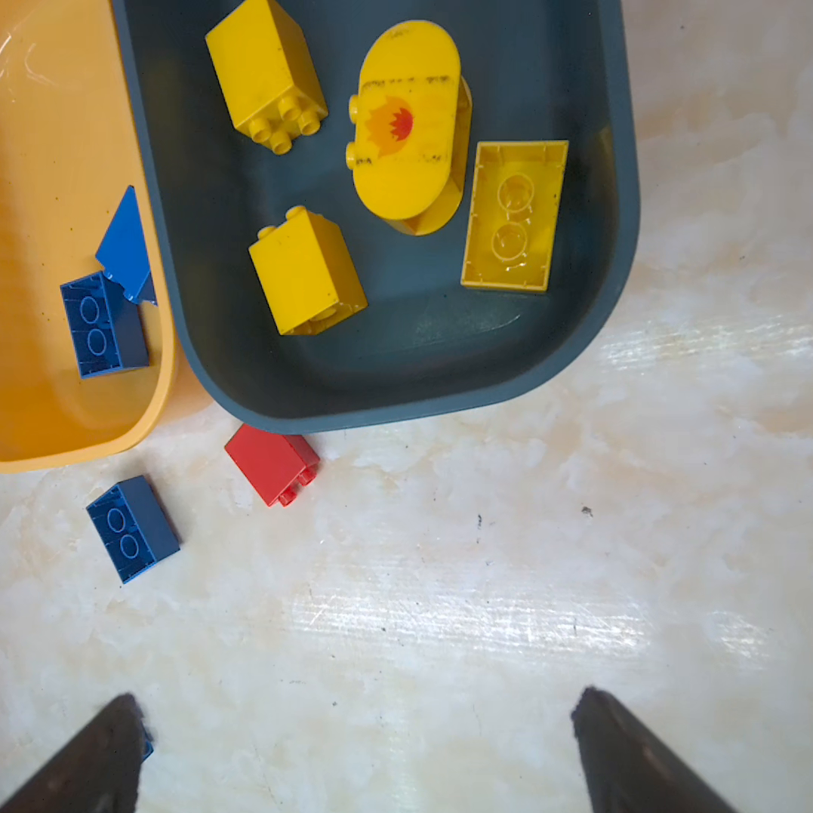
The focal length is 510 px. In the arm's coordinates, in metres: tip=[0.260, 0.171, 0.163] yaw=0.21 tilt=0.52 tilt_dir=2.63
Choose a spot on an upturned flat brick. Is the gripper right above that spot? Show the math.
Upturned flat brick: pixel (512, 216)
Where the gripper would land: (483, 508)
Gap right in the picture ~ 0.012 m
Gap up in the picture ~ 0.112 m
Picture right, in the arm's axes = (cos(yaw), sin(yaw)) = (cos(0.21), sin(0.21)) = (0.978, 0.208)
Picture up, in the arm's axes = (-sin(yaw), cos(yaw)) = (-0.208, 0.978)
Move = gap right * picture right + gap up * picture up = 0.012 * (0.978, 0.208) + 0.112 * (-0.208, 0.978) = (-0.012, 0.112) m
Target = tip + move = (0.260, 0.171) + (-0.012, 0.112) = (0.248, 0.283) m
Distance to move = sqrt((-0.012)**2 + 0.112**2) = 0.113 m
Lined up (within 0.02 m)? 0.113 >= 0.02, so no
